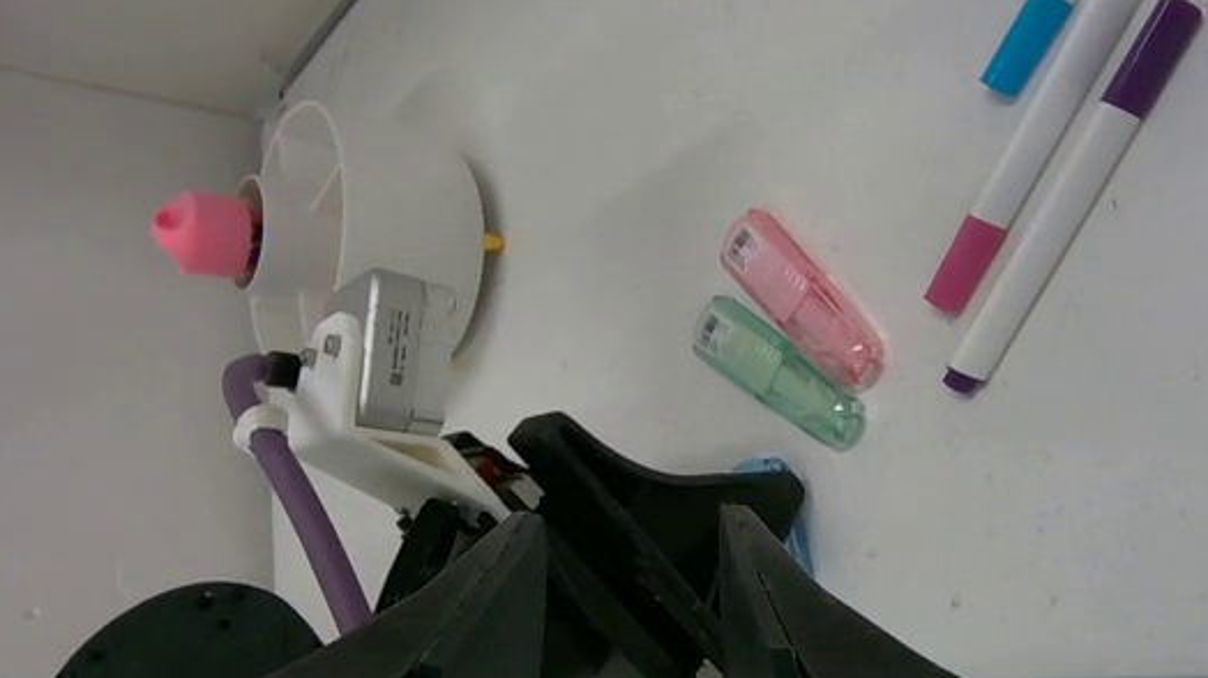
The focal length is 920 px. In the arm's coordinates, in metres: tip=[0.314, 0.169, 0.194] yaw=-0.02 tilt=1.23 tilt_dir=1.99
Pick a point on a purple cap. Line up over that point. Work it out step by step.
Purple cap: at (1153, 56)
Spot straight below the gripper: (1106, 528)
Gap right in the picture ~ 0.029 m
Gap up in the picture ~ 0.126 m
Picture right, in the arm's axes = (cos(yaw), sin(yaw)) = (cos(-0.02), sin(-0.02)) = (1.000, -0.020)
Picture up, in the arm's axes = (-sin(yaw), cos(yaw)) = (0.020, 1.000)
Move = gap right * picture right + gap up * picture up = 0.029 * (1.000, -0.020) + 0.126 * (0.020, 1.000) = (0.032, 0.125) m
Target = tip + move = (0.314, 0.169) + (0.032, 0.125) = (0.346, 0.294) m
Length of the move = sqrt(0.032**2 + 0.125**2) = 0.129 m
Already lined up (within 0.02 m)? 0.129 >= 0.02, so no
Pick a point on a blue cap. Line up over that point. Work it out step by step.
Blue cap: at (1029, 42)
Spot straight below the gripper: (1106, 528)
Gap right in the picture ~ -0.004 m
Gap up in the picture ~ 0.144 m
Picture right, in the arm's axes = (cos(yaw), sin(yaw)) = (cos(-0.02), sin(-0.02)) = (1.000, -0.020)
Picture up, in the arm's axes = (-sin(yaw), cos(yaw)) = (0.020, 1.000)
Move = gap right * picture right + gap up * picture up = -0.004 * (1.000, -0.020) + 0.144 * (0.020, 1.000) = (-0.001, 0.144) m
Target = tip + move = (0.314, 0.169) + (-0.001, 0.144) = (0.313, 0.313) m
Length of the move = sqrt((-0.001)**2 + 0.144**2) = 0.144 m
Already lined up (within 0.02 m)? 0.144 >= 0.02, so no
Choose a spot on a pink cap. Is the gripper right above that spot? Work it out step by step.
Pink cap: at (967, 264)
Spot straight below the gripper: (1106, 528)
Gap right in the picture ~ -0.031 m
Gap up in the picture ~ 0.082 m
Picture right, in the arm's axes = (cos(yaw), sin(yaw)) = (cos(-0.02), sin(-0.02)) = (1.000, -0.020)
Picture up, in the arm's axes = (-sin(yaw), cos(yaw)) = (0.020, 1.000)
Move = gap right * picture right + gap up * picture up = -0.031 * (1.000, -0.020) + 0.082 * (0.020, 1.000) = (-0.029, 0.083) m
Target = tip + move = (0.314, 0.169) + (-0.029, 0.083) = (0.285, 0.252) m
Length of the move = sqrt((-0.029)**2 + 0.083**2) = 0.088 m
Lined up (within 0.02 m)? 0.088 >= 0.02, so no
